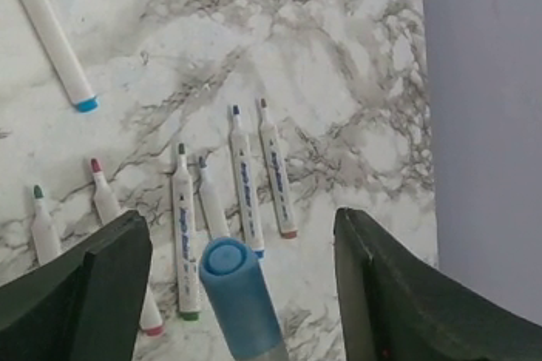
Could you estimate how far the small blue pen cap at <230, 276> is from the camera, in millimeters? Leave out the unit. 127
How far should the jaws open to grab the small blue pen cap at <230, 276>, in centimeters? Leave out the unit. 1.2
